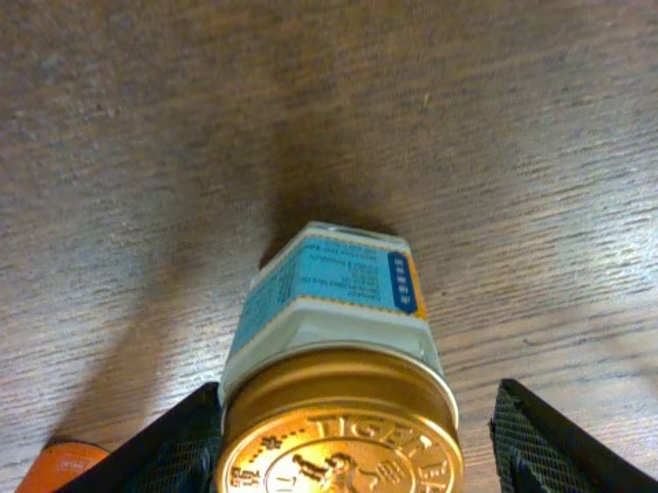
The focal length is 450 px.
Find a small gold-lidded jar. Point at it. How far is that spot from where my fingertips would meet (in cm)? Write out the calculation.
Where the fingertips would meet: at (360, 404), depth: about 9.5 cm
Small gold-lidded jar: at (340, 419), depth: about 6.1 cm
Ahead = object depth - fingertip depth = 6.1 - 9.5 = -3.4 cm
Right of the fingertips: about -0.2 cm
Down from the fingertips: about -1.0 cm
Straight-line distance = sqrt(ahead^2 + right^2 + down^2) = sqrt((-3.4)^2 + (-0.2)^2 + (-1.0)^2) = 3.5 cm
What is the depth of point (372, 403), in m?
0.062
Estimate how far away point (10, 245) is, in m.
0.107
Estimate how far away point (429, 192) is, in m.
0.103
